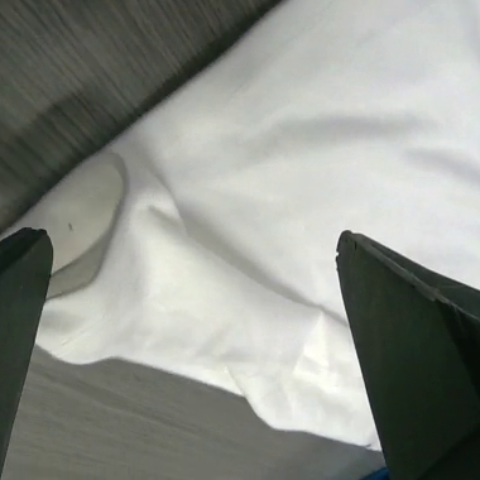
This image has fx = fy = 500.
What left-right shift would put the TCP in line with the white cloth @ (421, 119)?
right: 10.6 cm

Distance the end effector must still advance to draw level with the white cloth @ (421, 119)?
8.8 cm

